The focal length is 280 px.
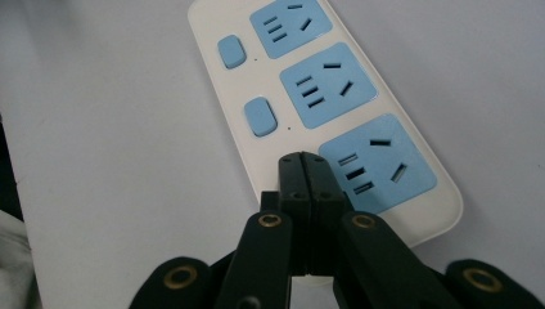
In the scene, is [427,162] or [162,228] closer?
[427,162]

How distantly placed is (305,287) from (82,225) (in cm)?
13.9

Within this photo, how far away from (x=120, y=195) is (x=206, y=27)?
4.37 inches

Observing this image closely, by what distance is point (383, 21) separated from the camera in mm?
161

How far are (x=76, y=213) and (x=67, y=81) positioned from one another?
0.352ft

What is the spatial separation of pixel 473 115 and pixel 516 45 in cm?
4.3

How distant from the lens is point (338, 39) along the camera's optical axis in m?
0.13

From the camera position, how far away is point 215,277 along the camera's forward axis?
5.8 cm

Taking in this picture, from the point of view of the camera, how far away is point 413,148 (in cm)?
10.7

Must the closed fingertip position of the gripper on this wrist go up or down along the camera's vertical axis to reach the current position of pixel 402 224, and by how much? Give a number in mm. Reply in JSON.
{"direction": "down", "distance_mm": 19}

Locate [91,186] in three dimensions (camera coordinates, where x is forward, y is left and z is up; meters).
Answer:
(0.176, 0.114, -0.020)

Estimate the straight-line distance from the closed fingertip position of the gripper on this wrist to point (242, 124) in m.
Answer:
0.04

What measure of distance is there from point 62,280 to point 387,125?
19.4 cm

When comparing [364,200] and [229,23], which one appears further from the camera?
[229,23]

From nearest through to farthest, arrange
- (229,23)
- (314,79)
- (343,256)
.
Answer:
(343,256) → (314,79) → (229,23)

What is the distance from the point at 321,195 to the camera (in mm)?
75

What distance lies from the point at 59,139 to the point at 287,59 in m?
0.17

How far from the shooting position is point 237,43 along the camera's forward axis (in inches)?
5.61

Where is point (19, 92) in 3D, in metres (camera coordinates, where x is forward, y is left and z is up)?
(0.224, 0.204, 0.050)

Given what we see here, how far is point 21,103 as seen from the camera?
0.719ft

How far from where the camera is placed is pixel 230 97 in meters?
0.14

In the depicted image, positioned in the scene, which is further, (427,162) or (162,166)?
(162,166)

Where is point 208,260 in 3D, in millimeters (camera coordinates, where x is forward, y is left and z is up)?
(142, 32, -54)

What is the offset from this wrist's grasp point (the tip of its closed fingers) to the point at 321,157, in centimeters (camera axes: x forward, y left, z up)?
(0.0, -1.1, 0.5)

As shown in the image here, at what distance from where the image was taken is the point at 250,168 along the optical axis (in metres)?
0.12

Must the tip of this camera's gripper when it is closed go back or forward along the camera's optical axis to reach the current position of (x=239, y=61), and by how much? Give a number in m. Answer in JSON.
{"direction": "forward", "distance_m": 0.027}

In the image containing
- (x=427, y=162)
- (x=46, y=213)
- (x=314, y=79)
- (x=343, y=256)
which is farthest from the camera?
(x=46, y=213)
